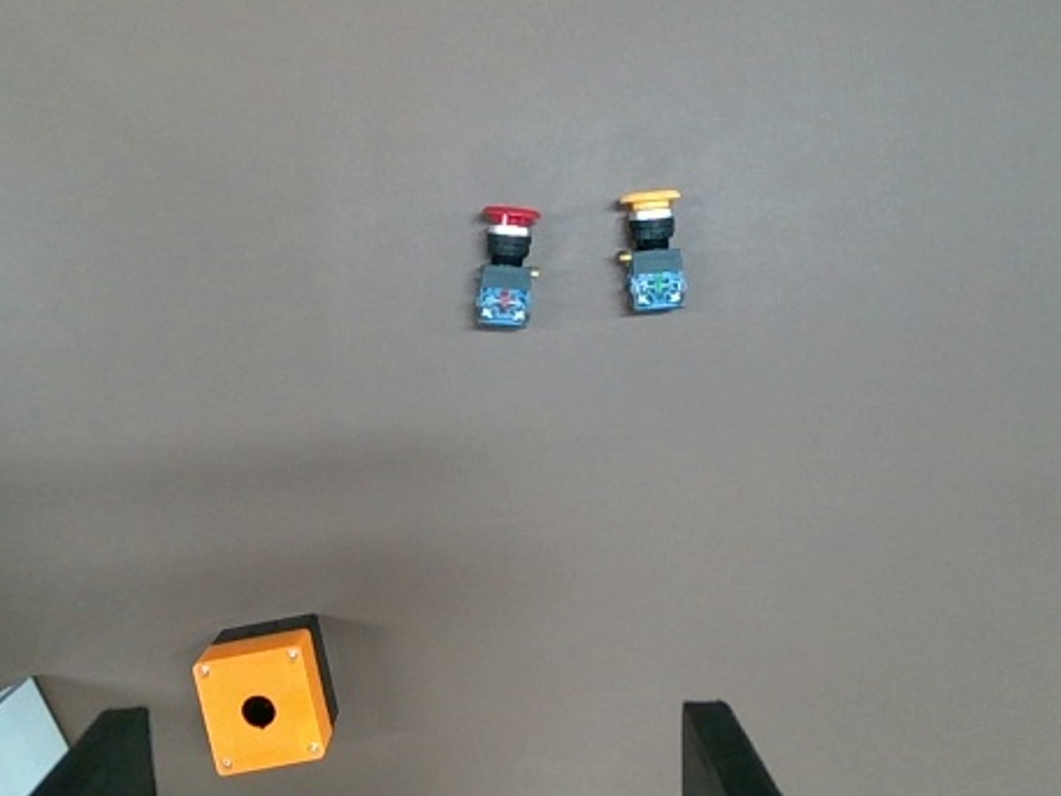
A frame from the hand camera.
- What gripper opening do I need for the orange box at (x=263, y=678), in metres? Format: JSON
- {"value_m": 0.083}
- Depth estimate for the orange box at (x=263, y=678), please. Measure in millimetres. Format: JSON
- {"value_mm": 572}
